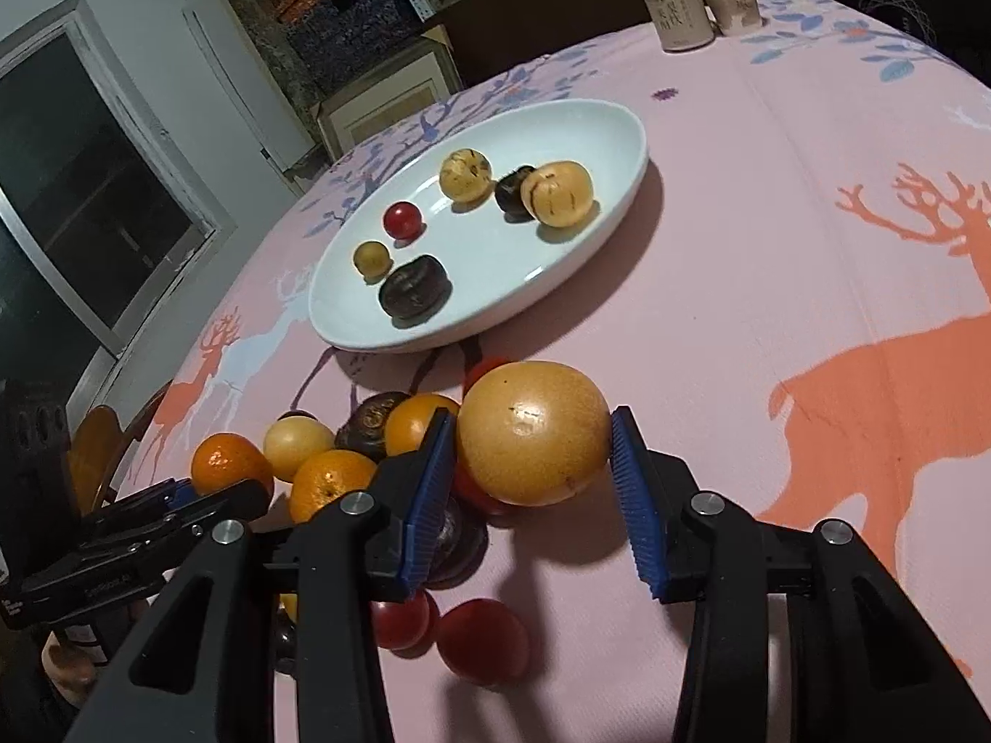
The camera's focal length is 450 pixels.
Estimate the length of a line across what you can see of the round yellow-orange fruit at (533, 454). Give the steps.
Physical span ≈ 4.0 cm
Endpoints: (533, 360), (533, 508)
Span in the image = 508 - 360 = 148 px
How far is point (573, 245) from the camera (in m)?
0.19
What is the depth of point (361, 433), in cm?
19.3
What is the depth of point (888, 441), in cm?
10.8
